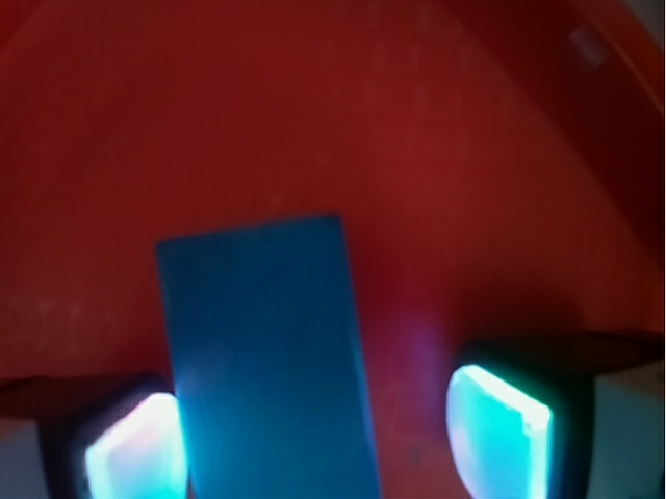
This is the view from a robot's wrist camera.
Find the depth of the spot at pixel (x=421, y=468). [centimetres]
6.9 cm

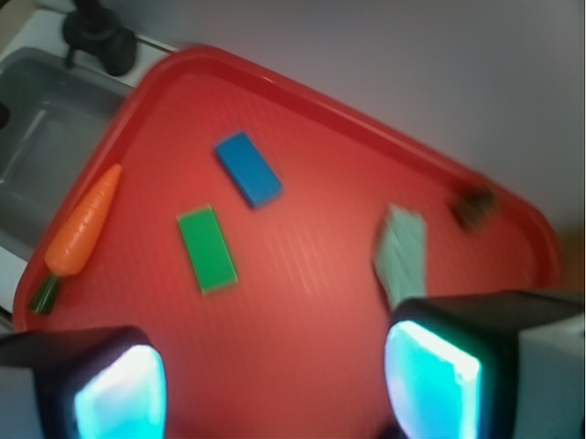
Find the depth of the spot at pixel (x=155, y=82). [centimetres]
25.9 cm

